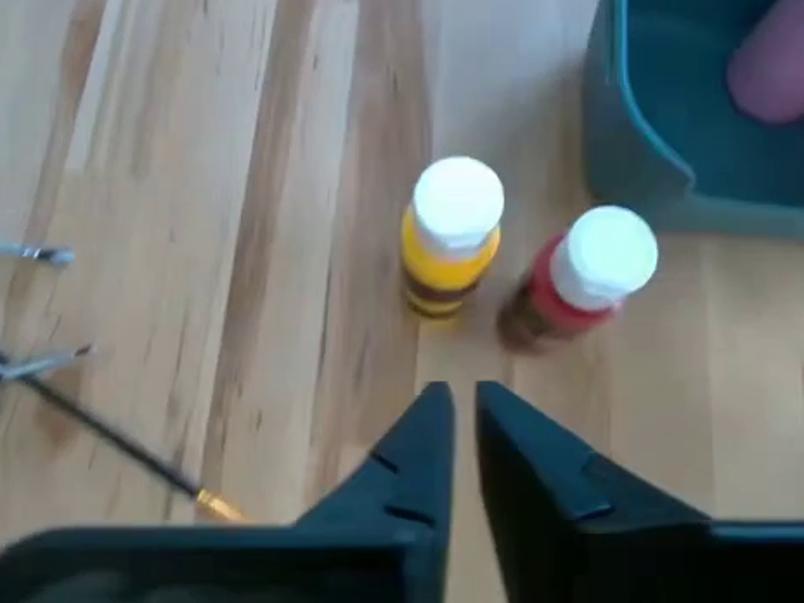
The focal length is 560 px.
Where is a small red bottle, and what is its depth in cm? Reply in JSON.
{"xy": [593, 267], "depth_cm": 16.2}
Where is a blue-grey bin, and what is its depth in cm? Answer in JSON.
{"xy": [713, 172], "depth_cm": 28.0}
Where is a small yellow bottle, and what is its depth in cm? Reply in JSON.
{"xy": [451, 217], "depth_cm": 16.3}
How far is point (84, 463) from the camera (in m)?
0.236
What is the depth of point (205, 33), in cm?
29.1
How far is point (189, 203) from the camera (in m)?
0.267
